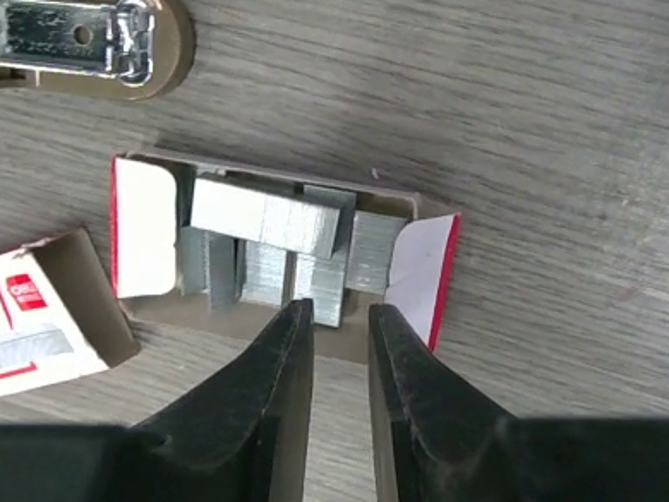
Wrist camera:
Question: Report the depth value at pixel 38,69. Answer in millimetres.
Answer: 148mm

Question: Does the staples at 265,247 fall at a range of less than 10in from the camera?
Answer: yes

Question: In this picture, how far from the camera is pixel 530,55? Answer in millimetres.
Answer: 143mm

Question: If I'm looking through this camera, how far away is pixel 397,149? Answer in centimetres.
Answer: 15.5cm

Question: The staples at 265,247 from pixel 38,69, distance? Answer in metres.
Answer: 0.064m

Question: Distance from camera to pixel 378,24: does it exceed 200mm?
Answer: no

